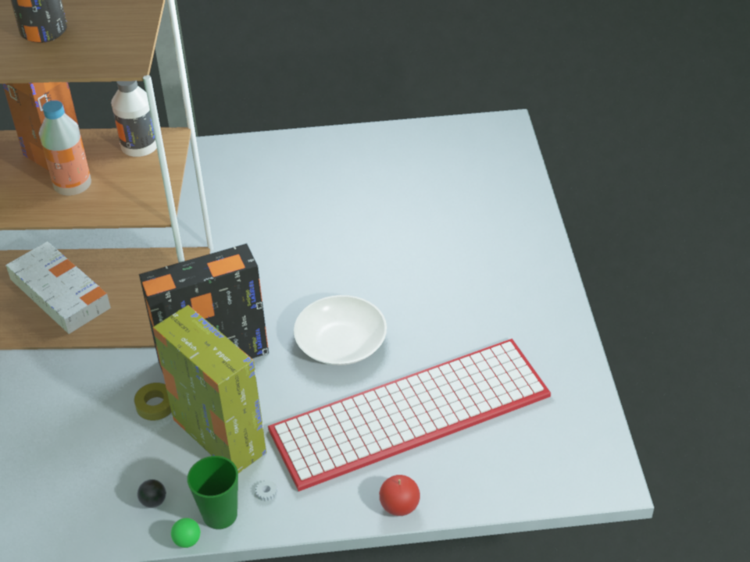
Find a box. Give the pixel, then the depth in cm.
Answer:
[212,296], 192.6 cm

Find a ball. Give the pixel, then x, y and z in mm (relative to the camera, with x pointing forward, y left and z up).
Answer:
(151, 493), at (1826, 328, -313)

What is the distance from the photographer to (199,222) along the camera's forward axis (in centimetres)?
229.9

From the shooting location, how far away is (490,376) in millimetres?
1997

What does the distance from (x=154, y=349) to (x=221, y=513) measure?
0.394 metres

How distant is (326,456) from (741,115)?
83.51 inches

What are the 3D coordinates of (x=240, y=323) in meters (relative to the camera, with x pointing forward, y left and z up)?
(1.990, 0.216, -0.068)

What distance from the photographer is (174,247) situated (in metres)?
2.243

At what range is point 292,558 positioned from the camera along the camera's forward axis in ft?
8.344

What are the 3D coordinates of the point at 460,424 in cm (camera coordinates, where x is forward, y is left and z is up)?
(193.4, -13.3, -22.3)

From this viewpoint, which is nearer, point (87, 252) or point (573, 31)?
point (87, 252)

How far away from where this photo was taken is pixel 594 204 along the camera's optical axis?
3283 mm

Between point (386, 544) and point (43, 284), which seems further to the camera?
point (43, 284)

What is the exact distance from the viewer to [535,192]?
2336mm

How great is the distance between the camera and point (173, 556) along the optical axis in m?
1.794

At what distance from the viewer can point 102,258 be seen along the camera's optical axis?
2228 mm

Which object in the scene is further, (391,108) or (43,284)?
(391,108)

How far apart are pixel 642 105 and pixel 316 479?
81.75 inches

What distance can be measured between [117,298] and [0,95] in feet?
5.789
